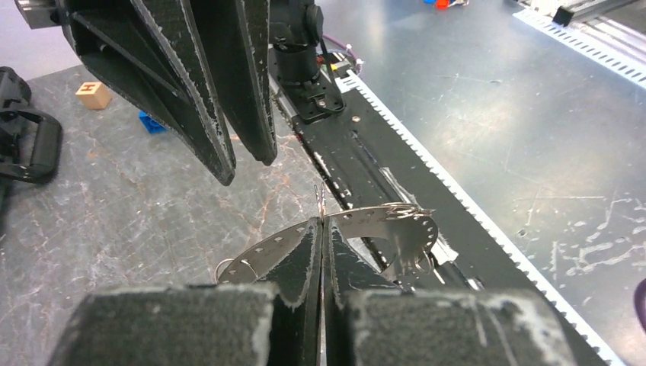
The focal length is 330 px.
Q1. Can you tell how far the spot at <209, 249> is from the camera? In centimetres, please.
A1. 36.0 cm

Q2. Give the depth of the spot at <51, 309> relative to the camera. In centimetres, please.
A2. 33.2 cm

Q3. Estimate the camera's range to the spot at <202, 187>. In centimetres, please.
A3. 41.1 cm

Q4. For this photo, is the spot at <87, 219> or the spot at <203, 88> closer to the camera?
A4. the spot at <203, 88>

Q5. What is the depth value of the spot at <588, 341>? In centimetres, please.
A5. 28.3 cm

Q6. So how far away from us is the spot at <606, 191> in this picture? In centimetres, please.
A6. 37.0 cm

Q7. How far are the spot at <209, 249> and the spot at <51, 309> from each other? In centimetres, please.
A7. 16.4 cm

